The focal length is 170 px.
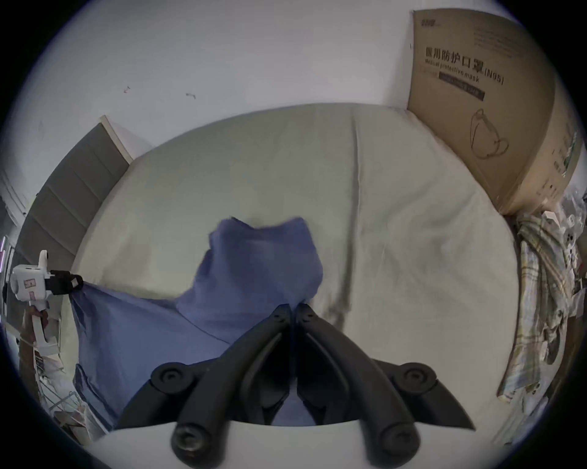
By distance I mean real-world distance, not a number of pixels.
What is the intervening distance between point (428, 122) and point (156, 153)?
1.15 meters

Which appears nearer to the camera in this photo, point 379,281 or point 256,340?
point 256,340

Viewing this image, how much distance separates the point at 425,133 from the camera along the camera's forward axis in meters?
0.38

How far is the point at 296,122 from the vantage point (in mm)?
452

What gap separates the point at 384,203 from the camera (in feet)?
0.81

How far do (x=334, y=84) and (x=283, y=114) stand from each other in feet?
0.83

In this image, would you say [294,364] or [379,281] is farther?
[379,281]

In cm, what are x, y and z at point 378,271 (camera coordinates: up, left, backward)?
(-4.6, -10.4, -19.4)

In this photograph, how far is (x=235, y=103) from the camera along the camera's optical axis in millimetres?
561

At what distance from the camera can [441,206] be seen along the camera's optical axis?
23.1 centimetres

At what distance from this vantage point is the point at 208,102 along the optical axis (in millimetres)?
538

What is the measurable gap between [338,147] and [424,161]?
206 millimetres

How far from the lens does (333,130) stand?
39.5cm

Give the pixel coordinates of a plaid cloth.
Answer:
(536, 305)

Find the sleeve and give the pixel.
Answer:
(263, 266)

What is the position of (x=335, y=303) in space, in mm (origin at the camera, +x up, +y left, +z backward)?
(-78, -47, -183)

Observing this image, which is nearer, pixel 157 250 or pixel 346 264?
pixel 346 264

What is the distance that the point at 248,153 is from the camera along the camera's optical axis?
38.2 cm

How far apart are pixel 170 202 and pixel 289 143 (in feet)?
1.02
